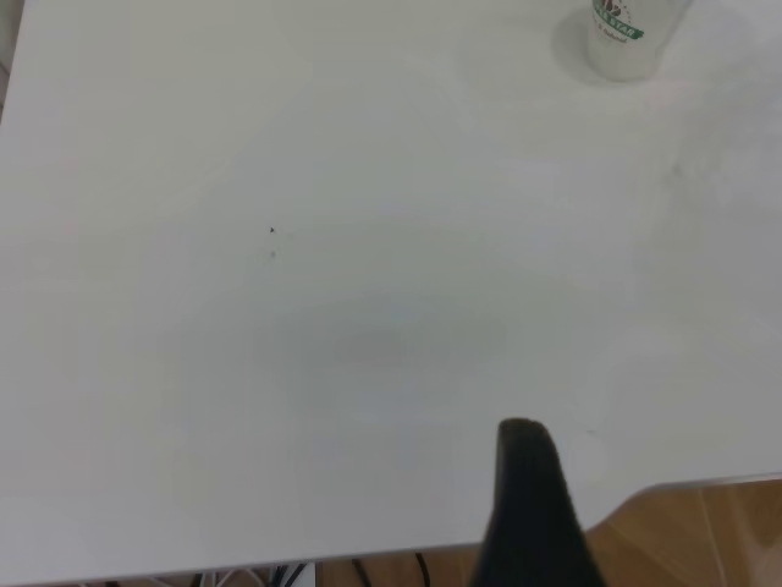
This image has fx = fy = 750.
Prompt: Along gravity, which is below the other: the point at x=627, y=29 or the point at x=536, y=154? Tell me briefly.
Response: It's the point at x=536, y=154.

